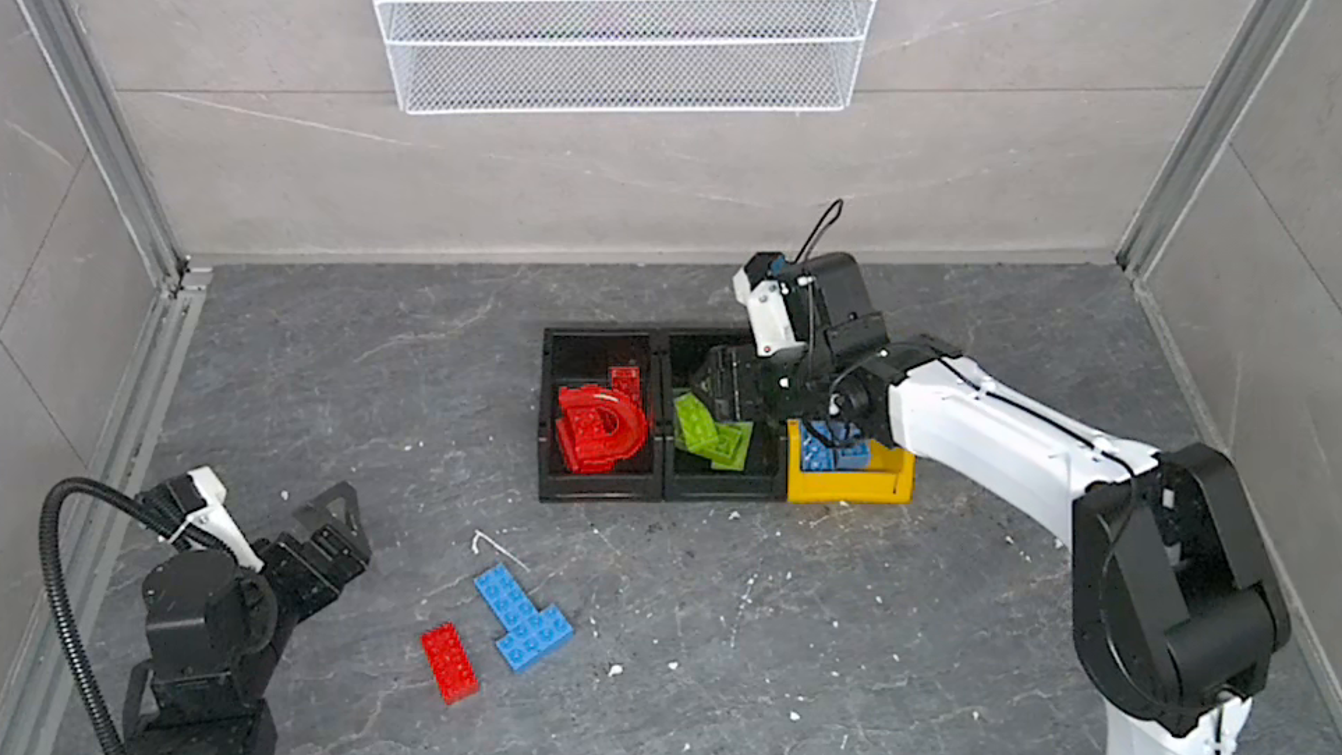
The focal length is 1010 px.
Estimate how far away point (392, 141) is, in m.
1.141
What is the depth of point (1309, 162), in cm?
98.6
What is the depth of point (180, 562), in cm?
65.5
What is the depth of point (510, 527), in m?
1.005
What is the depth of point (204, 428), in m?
1.083
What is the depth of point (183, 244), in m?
1.245
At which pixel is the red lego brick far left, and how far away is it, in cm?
(452, 666), 89.4 cm
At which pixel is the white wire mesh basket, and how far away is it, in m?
(740, 28), 0.903 m
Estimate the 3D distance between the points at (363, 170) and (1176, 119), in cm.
90.8
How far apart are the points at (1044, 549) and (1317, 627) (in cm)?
27.5
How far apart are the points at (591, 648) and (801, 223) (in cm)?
58.2
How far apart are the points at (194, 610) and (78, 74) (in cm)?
66.4
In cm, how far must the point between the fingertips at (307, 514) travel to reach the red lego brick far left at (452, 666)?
18.8
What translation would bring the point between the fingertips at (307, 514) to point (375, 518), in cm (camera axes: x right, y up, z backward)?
2.0, -3.1, -16.4
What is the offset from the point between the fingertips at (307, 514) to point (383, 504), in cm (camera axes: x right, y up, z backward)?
2.6, -1.9, -17.3
